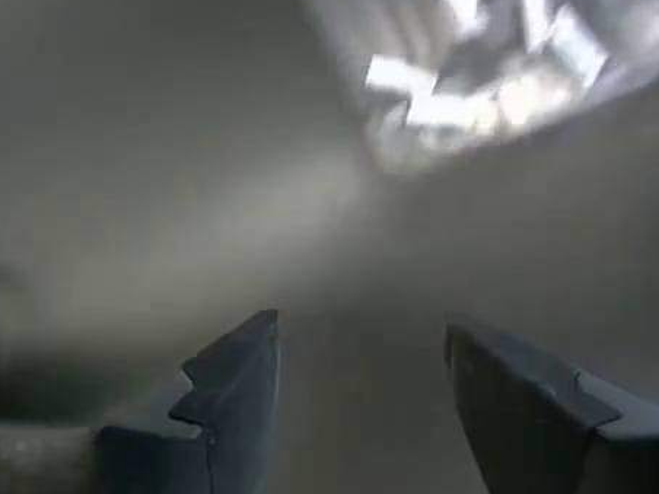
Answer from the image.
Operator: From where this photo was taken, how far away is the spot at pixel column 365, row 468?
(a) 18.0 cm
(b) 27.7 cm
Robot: b
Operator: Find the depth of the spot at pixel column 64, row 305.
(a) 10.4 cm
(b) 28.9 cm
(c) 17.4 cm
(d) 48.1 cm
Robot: b
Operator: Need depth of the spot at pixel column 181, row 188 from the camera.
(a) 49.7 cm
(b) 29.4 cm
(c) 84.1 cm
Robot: b
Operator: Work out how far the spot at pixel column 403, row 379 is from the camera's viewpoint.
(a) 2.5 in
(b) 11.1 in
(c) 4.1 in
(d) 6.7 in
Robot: b
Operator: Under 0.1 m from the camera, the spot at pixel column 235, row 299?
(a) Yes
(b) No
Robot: b
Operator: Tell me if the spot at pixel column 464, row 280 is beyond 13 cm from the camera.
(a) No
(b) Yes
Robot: b
